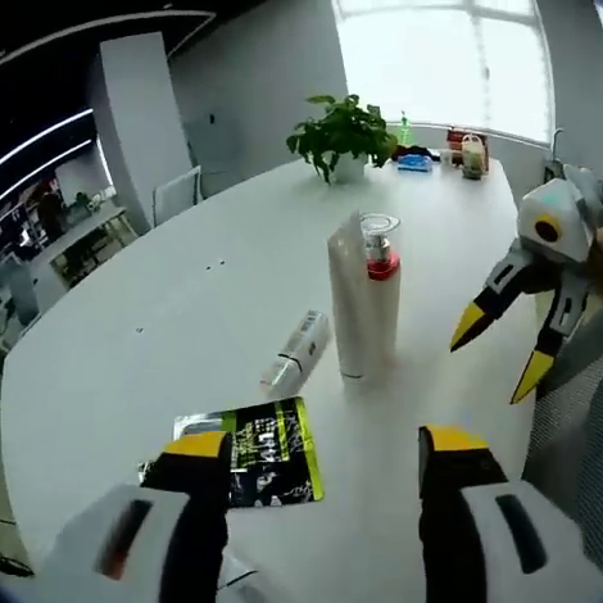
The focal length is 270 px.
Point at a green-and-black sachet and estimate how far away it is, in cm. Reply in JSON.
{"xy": [263, 453], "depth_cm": 24.2}
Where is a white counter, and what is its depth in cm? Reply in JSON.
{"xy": [154, 332], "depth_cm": 42.0}
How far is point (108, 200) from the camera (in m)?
3.619
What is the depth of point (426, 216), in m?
0.611
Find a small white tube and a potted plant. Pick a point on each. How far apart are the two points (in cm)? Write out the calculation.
Small white tube: at (295, 350), depth ≈ 30.9 cm
Potted plant: at (343, 135), depth ≈ 73.8 cm
Difference across the image ≈ 61.2 cm
Depth difference = 73.8 − 30.9 = 42.9 cm
Distance = √(difference across the image² + depth difference²) = √(61.2² + 42.9²) = 74.7 cm
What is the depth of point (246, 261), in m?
0.556
